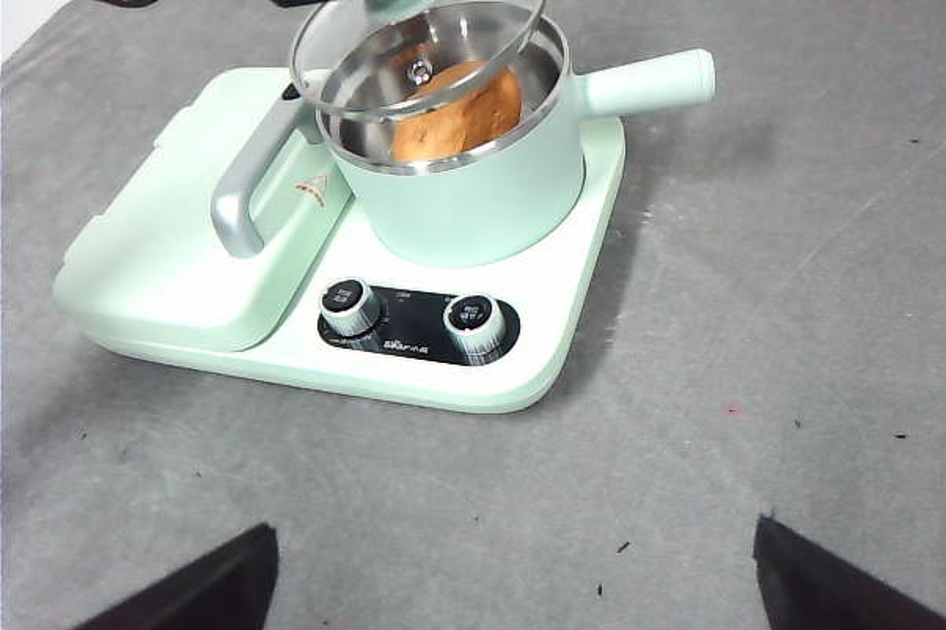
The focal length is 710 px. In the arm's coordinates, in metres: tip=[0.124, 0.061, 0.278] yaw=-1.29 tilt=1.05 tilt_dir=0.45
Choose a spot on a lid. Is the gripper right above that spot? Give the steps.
Lid: pixel (365, 55)
Where the gripper would land: below the image
Gap right in the image: about -0.123 m
Gap up in the image: about 0.373 m
Image right, in the arm's axes = (cos(yaw), sin(yaw)) = (cos(-1.29), sin(-1.29)) = (0.277, -0.961)
Image up, in the arm's axes = (-sin(yaw), cos(yaw)) = (0.961, 0.277)
Move = gap right * image right + gap up * image up = -0.123 * (0.277, -0.961) + 0.373 * (0.961, 0.277) = (0.324, 0.222) m
Goal = tip + move = (0.124, 0.061) + (0.324, 0.222) = (0.448, 0.283) m
Length of the move = sqrt(0.324^2 + 0.222^2) = 0.393 m
Lined up (within 0.02 m)? 0.393 >= 0.02, so no
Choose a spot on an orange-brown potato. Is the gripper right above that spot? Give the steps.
Orange-brown potato: pixel (487, 110)
Where the gripper would land: below the image
Gap right in the image: about -0.050 m
Gap up in the image: about 0.327 m
Image right, in the arm's axes = (cos(yaw), sin(yaw)) = (cos(-1.29), sin(-1.29)) = (0.277, -0.961)
Image up, in the arm's axes = (-sin(yaw), cos(yaw)) = (0.961, 0.277)
Move = gap right * image right + gap up * image up = -0.050 * (0.277, -0.961) + 0.327 * (0.961, 0.277) = (0.300, 0.139) m
Goal = tip + move = (0.124, 0.061) + (0.300, 0.139) = (0.424, 0.200) m
Length of the move = sqrt(0.300^2 + 0.139^2) = 0.331 m
Lined up (within 0.02 m)? 0.331 >= 0.02, so no
